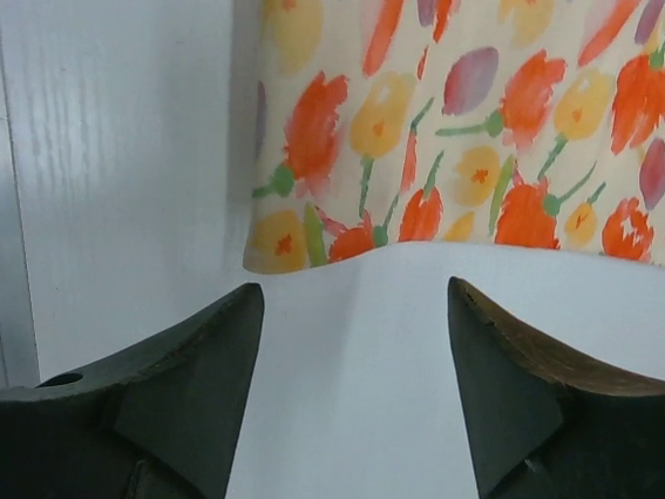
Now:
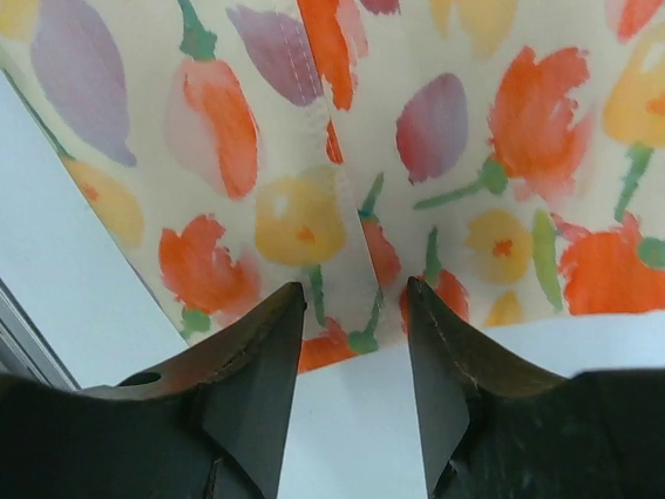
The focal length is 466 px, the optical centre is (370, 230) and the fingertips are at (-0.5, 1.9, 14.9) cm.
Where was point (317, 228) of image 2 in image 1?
[387, 125]
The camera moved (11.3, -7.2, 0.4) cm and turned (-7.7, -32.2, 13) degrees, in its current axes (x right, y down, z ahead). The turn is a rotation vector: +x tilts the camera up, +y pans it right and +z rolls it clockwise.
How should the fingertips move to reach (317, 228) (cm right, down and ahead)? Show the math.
Same point in image 1: (387, 125)
Lens distortion: small
Corrected for the turn = (387, 125) rotated by (7.7, 32.2, -13) degrees = (651, -9)
Disparity in x = 651 - 317 = 334 px
Pixels from centre = 651 - 370 = 281 px
Depth = (focal length * move right - pixels from centre * move ahead) / disparity = (466 * 11.3 - 281 * 0.4) / 334 = (5265.8 - 112.4) / 334 = 5153.4 / 334 = 15.4 cm
Right of the camera = (x - centre x) * depth / focal length = (317 - 370) * 15.4 / 466 = -1.8 cm
Down from the camera = (y - centre y) * depth / focal length = (228 - 230) * 15.4 / 466 = -0.1 cm
From the fingertips = (right, down, depth) - fingertips = (-1.8, -0.1, 15.4) - (-0.5, 1.9, 14.9) = (-1.3, -2.0, 0.5) cm
Between the fingers? no
